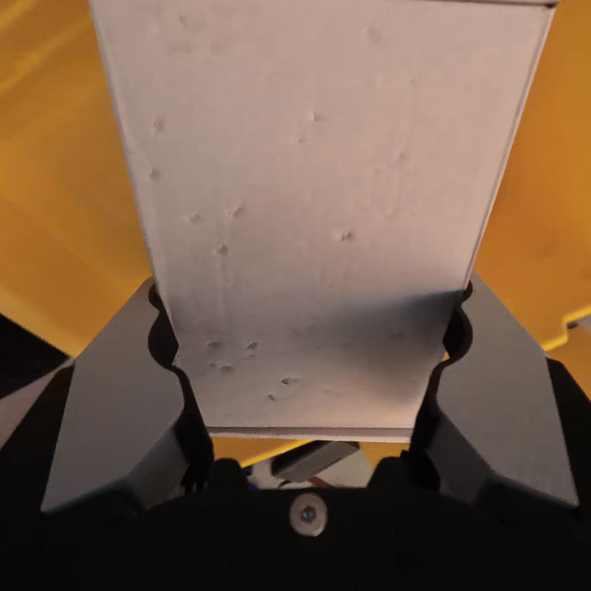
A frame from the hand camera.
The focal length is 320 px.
1. distance camera the surface at (4, 453)
Give it in cm. Answer in a sentence.
The z-distance from the camera to the surface at (4, 453) is 6.7 centimeters.
2. Is it the case that the surface at (35, 198) lies farther from the camera than the surface at (577, 438)? Return a boolean.
true
3. What is the depth value of the surface at (477, 167) in cm? Answer in a sentence.
The camera's distance to the surface at (477, 167) comes out to 8.6 centimeters.
